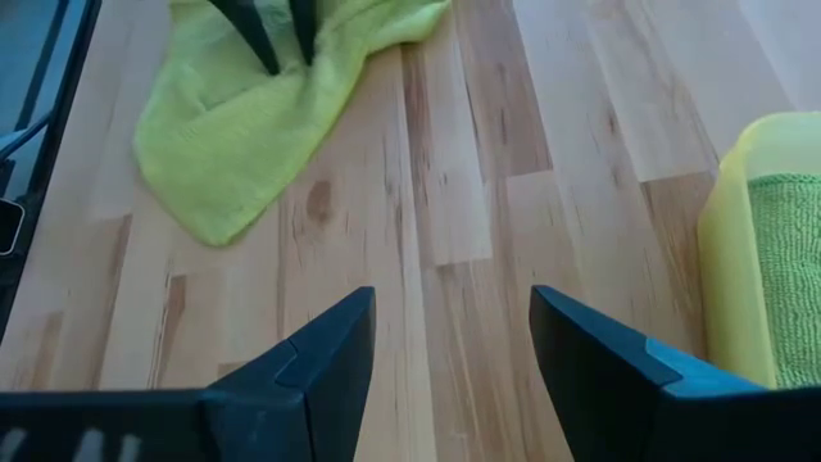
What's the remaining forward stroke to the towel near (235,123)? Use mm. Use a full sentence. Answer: Depth-wise, along the approach, the towel near (235,123) lies in front of the fingers by 238 millimetres.
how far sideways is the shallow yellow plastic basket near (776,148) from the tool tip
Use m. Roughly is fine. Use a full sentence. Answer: Lining my fingers up with the shallow yellow plastic basket near (776,148) takes a sideways move of 0.15 metres to the right.
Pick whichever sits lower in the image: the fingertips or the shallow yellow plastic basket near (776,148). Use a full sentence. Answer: The fingertips are lower in the image.
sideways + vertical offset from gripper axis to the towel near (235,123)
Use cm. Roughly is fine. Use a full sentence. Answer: The alignment correction needed for the towel near (235,123) in gripper coordinates is 15 centimetres to the left and 2 centimetres up.
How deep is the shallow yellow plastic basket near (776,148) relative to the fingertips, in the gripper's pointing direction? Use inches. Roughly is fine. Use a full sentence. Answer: Projected onto the approach axis, the distance from the fingertips to the shallow yellow plastic basket near (776,148) comes to 3 inches.
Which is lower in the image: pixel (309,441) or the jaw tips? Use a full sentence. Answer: Pixel (309,441) is lower in the image.
